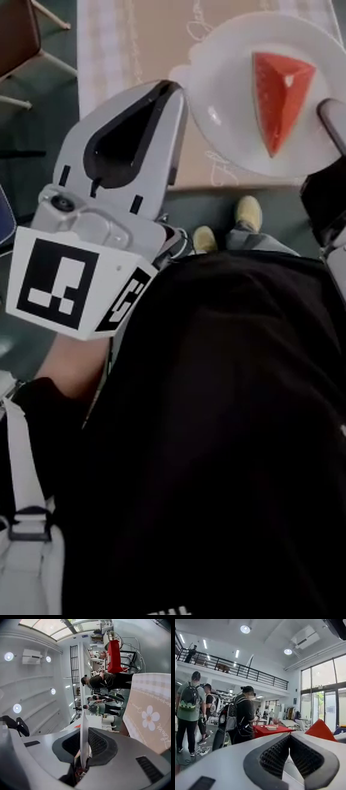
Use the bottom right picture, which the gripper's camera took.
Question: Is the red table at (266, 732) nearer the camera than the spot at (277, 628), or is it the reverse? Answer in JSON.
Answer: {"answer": "red table at (266, 732)"}

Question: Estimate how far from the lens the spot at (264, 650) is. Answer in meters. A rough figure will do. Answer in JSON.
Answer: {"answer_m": 5.19}

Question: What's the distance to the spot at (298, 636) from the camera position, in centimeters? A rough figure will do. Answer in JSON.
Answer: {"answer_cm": 303}

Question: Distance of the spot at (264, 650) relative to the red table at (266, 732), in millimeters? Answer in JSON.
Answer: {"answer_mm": 5840}

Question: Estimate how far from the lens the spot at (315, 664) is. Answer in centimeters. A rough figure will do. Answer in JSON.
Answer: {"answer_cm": 387}

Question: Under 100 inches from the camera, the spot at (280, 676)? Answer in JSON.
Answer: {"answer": false}

